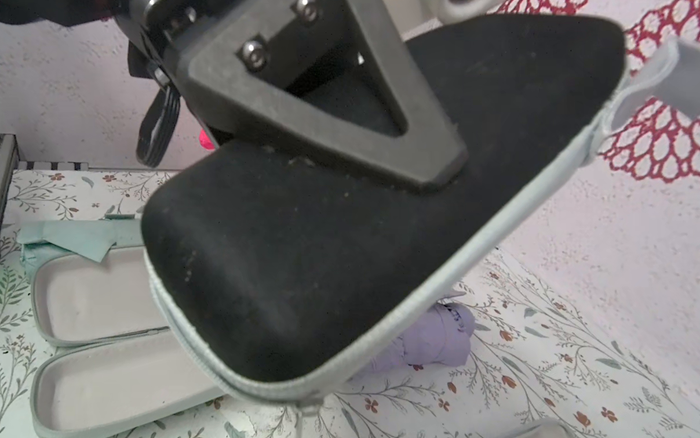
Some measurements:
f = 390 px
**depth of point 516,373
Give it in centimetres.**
About 45.2 centimetres from the camera.

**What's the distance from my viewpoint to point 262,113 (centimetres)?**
Around 10.9 centimetres.

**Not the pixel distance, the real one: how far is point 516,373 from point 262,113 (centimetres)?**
roughly 44.2 centimetres

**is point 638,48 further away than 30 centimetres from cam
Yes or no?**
Yes

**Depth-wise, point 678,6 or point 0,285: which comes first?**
Point 0,285 is the nearer one.

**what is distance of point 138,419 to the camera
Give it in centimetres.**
About 23.8 centimetres from the camera.

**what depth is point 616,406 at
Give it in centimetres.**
46.3 centimetres or so.

